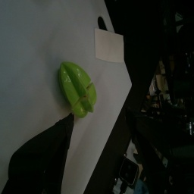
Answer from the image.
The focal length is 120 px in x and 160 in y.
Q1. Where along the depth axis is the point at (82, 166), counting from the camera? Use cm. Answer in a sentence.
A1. The depth of the point at (82, 166) is 26.3 cm.

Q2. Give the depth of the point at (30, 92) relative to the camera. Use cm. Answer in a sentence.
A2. In camera coordinates, the point at (30, 92) has a depth of 19.7 cm.

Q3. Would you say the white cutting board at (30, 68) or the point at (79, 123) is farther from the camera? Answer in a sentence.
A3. Between the point at (79, 123) and the white cutting board at (30, 68), the one that lies farther from the camera is the point at (79, 123).

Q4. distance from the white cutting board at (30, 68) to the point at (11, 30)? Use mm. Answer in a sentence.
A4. The actual distance between the white cutting board at (30, 68) and the point at (11, 30) is close to 49 mm.

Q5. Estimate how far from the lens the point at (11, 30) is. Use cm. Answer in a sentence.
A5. In camera coordinates, the point at (11, 30) has a depth of 18.2 cm.

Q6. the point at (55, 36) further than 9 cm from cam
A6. Yes

